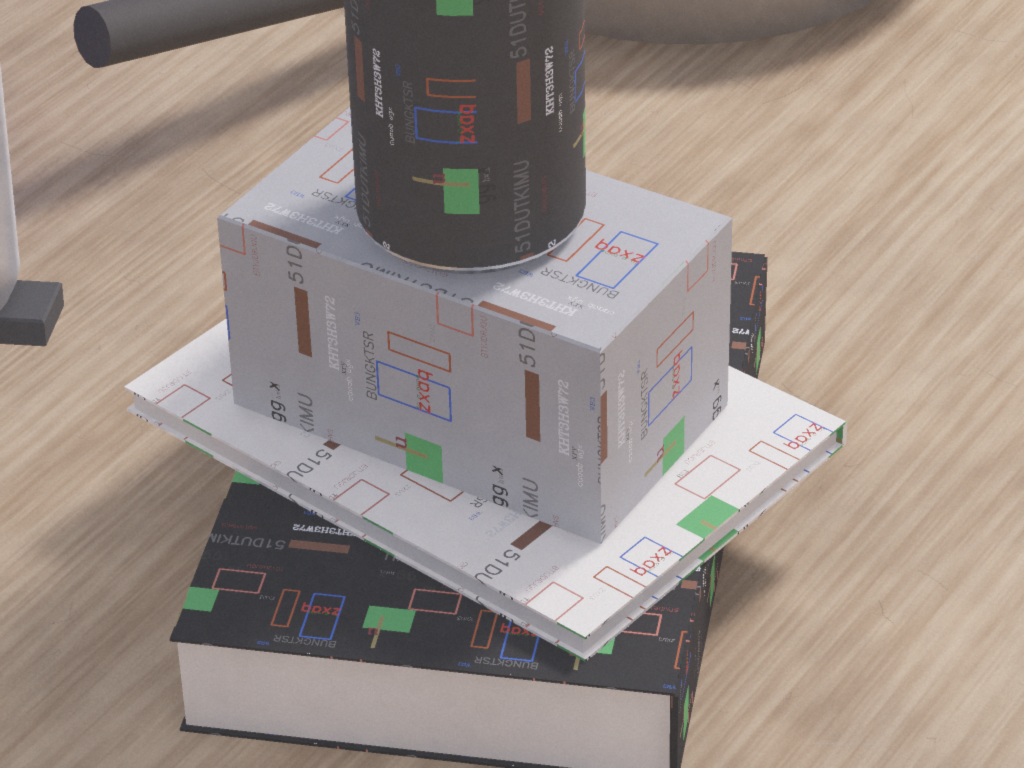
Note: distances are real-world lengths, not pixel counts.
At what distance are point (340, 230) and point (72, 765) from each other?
0.560ft

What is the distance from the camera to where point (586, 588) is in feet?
3.006

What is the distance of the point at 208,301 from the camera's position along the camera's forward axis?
1105 mm

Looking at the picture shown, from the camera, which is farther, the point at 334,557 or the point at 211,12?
the point at 211,12

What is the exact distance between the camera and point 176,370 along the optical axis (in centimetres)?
100.0

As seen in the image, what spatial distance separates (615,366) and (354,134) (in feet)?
0.322

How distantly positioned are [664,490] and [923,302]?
184mm

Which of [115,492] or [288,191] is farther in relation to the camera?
[115,492]

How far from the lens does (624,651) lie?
35.79 inches

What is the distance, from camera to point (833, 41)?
1.230 meters

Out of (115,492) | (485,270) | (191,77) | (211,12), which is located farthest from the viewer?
(191,77)

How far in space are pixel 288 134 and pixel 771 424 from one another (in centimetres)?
28.5

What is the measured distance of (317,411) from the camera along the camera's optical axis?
96.6 cm

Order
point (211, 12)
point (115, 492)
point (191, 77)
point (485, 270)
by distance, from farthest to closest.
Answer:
point (191, 77)
point (211, 12)
point (115, 492)
point (485, 270)

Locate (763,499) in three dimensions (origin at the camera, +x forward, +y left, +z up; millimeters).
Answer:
(956, -74, -34)

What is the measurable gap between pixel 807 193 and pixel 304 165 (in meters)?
0.249

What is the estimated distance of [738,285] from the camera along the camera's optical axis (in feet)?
3.431

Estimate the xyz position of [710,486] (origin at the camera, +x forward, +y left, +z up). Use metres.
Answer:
(0.951, -0.058, -0.030)

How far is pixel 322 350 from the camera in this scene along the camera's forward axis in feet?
3.117

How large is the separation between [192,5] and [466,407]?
0.265 m

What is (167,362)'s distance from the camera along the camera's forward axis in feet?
3.293

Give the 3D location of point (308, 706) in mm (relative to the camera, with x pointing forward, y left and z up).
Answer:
(926, 58, -92)
